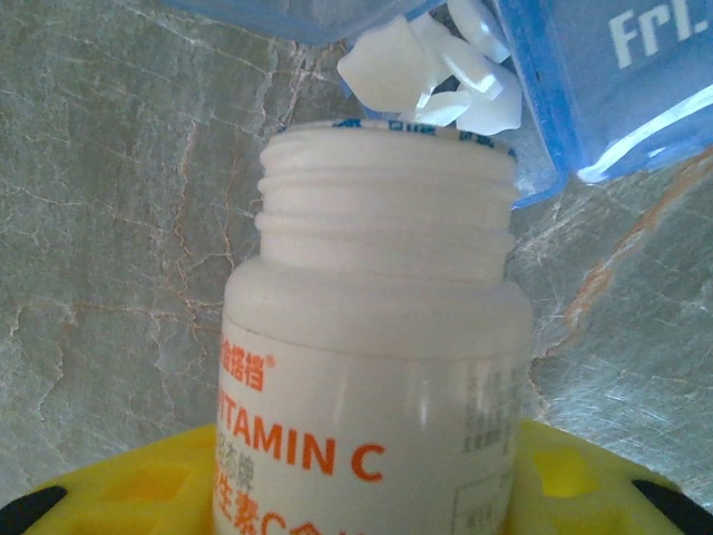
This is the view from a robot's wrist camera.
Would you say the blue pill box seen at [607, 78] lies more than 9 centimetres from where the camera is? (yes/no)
No.
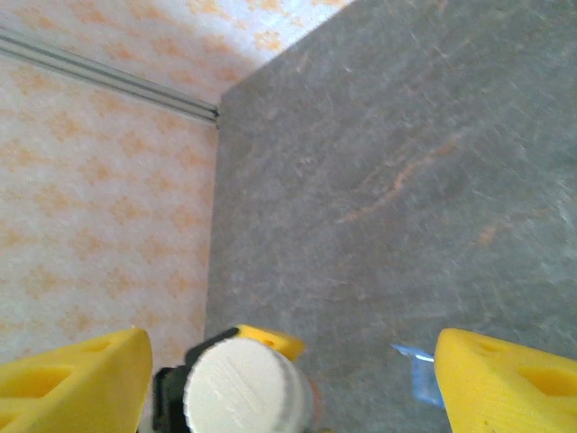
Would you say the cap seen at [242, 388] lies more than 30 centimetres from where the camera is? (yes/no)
No.
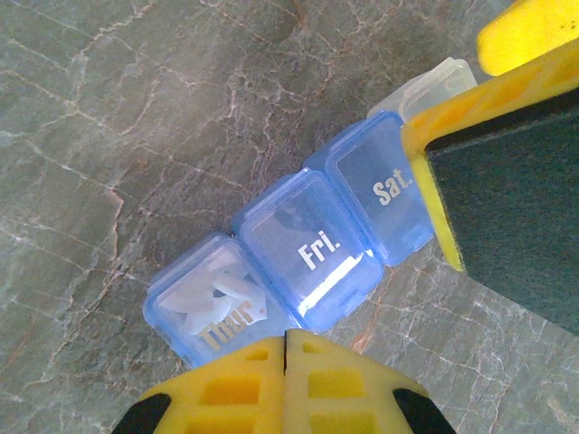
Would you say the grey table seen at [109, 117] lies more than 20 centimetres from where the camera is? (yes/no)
No.
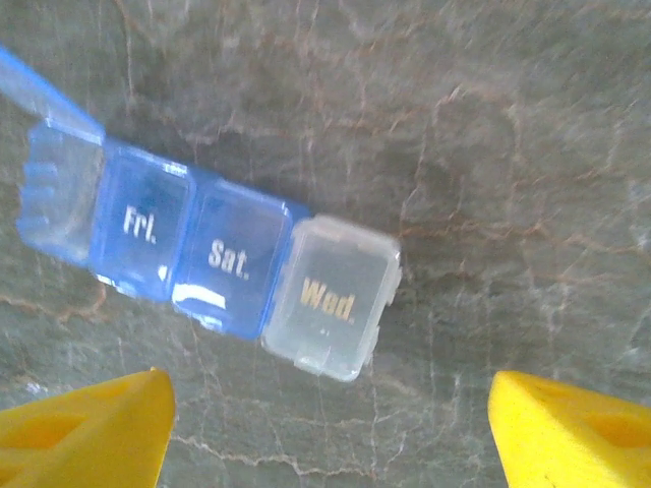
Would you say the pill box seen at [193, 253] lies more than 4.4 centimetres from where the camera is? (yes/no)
Yes.
